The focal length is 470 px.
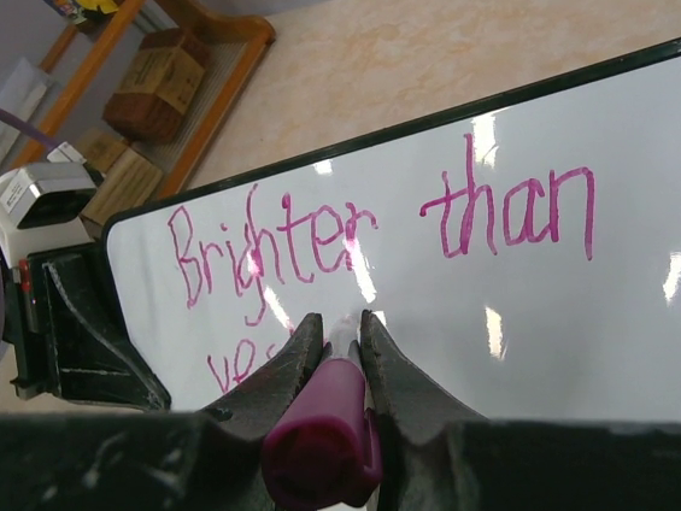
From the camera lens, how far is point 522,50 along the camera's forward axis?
0.433 metres

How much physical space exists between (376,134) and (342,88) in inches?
14.40

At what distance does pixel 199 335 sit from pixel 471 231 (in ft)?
0.581

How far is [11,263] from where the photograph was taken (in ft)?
0.977

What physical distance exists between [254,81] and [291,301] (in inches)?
19.22

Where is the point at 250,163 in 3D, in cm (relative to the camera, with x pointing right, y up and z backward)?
(-10.8, 11.1, -57.2)

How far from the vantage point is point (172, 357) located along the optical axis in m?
0.301

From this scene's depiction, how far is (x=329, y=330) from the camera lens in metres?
0.235

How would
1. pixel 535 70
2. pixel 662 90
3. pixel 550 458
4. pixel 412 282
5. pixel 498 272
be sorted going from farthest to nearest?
pixel 535 70, pixel 412 282, pixel 498 272, pixel 662 90, pixel 550 458

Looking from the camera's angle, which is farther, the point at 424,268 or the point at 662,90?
the point at 424,268

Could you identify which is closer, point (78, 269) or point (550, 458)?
point (550, 458)

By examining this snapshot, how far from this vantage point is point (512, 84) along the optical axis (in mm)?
422

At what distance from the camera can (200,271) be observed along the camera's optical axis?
27.6cm

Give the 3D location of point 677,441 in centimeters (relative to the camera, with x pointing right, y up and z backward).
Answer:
(2.4, -1.3, -3.2)

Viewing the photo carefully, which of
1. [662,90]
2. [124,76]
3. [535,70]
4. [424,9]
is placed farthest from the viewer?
[124,76]

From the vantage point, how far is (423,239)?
20.2 cm

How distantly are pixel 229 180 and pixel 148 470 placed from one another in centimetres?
23.4

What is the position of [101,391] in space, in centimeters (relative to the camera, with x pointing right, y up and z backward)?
(-16.0, -9.1, -32.0)

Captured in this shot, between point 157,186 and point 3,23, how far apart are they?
1.092ft

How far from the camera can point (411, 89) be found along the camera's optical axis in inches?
19.13

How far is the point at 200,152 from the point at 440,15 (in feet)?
1.099

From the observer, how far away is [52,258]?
1.007ft
